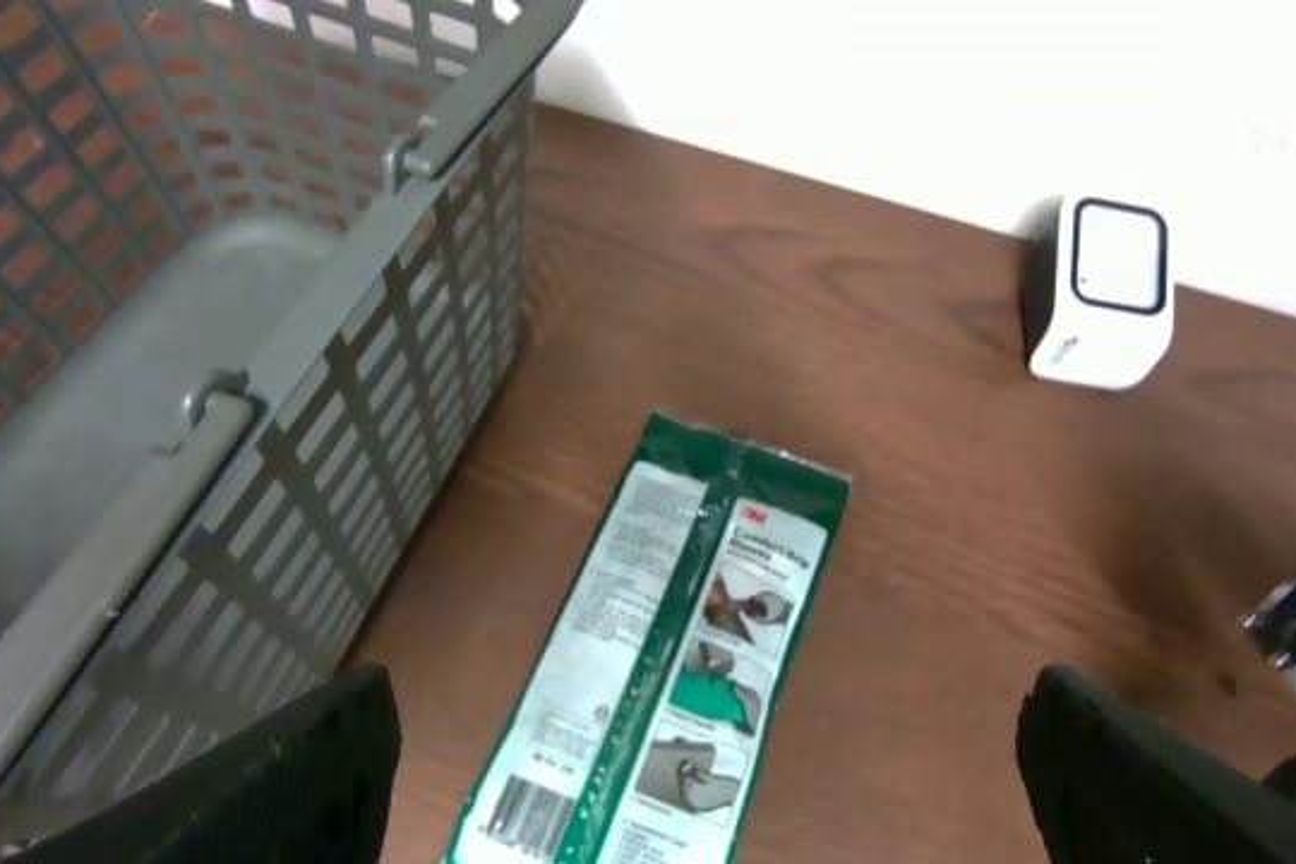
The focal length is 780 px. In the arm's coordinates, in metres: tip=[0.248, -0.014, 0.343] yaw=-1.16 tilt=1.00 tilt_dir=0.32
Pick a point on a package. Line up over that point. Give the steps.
Package: pixel (627, 759)
Spot straight below the gripper: (594, 850)
Gap right in the picture ≈ 0.013 m
Gap up in the picture ≈ 0.042 m
Picture right, in the arm's axes = (cos(yaw), sin(yaw)) = (cos(-1.16), sin(-1.16)) = (0.399, -0.917)
Picture up, in the arm's axes = (-sin(yaw), cos(yaw)) = (0.917, 0.399)
Move = gap right × picture right + gap up × picture up = 0.013 × (0.399, -0.917) + 0.042 × (0.917, 0.399) = (0.044, 0.005) m
New position = tip + move = (0.248, -0.014) + (0.044, 0.005) = (0.292, -0.009) m
Length of the move = √(0.044² + 0.005²) = 0.044 m
Lined up to begin with (within 0.02 m)? 0.044 ≥ 0.02, so no
